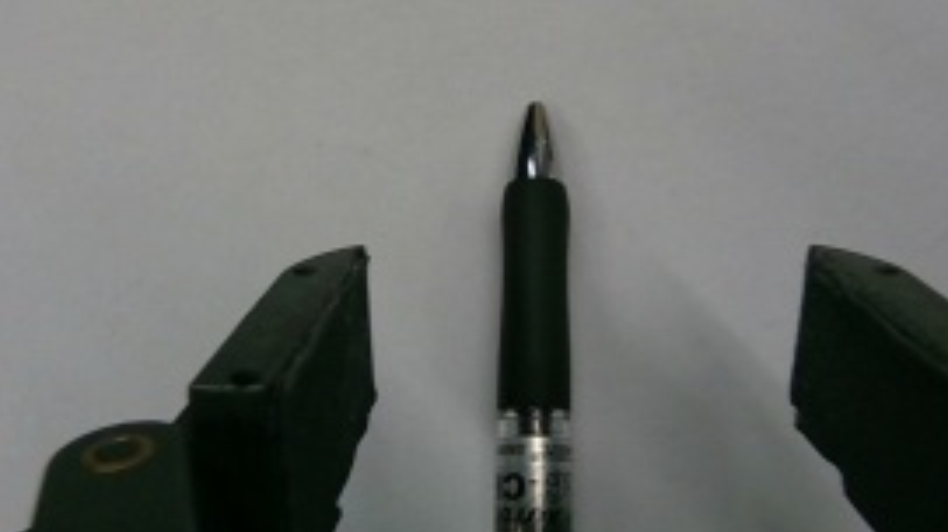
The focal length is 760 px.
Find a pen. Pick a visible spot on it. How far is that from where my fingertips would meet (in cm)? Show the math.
Where the fingertips would meet: at (576, 292), depth ≈ 11.2 cm
Pen: at (529, 502), depth ≈ 11.1 cm
Ahead = object depth - fingertip depth = 11.1 - 11.2 = -0.1 cm
Right of the fingertips ≈ -0.7 cm
Down from the fingertips ≈ 3.1 cm
Total distance = √(ahead² + right² + down²) = √((-0.1)² + (-0.7)² + 3.1²) = 3.2 cm
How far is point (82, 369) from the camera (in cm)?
13.0
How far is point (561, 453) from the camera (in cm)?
11.4
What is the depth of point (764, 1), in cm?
14.8
